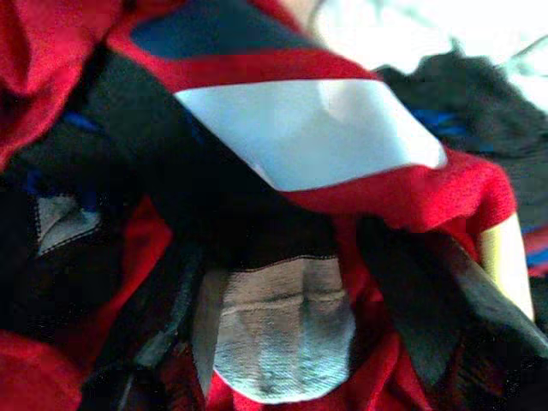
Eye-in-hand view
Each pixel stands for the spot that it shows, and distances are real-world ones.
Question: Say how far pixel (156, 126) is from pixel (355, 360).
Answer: 3.3 inches

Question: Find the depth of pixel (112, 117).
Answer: 3.3 inches

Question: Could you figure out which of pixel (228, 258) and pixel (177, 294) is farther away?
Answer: pixel (228, 258)

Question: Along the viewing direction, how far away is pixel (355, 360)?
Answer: 4.0 inches

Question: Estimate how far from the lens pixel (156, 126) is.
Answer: 3.3 inches

